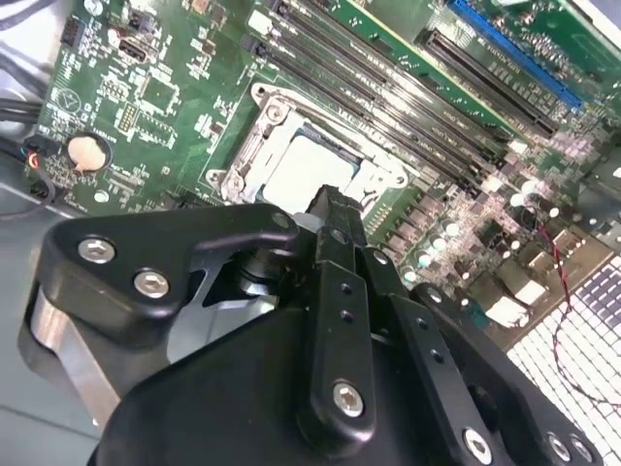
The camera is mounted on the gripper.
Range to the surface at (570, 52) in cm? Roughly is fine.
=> 15cm
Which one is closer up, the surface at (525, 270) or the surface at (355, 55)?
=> the surface at (355, 55)
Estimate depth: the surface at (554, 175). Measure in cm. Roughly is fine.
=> 23cm
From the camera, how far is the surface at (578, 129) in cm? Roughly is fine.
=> 22cm
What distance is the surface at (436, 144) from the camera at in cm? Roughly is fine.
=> 22cm
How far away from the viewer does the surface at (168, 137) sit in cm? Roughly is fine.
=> 21cm
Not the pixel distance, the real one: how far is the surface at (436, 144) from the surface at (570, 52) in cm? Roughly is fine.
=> 8cm
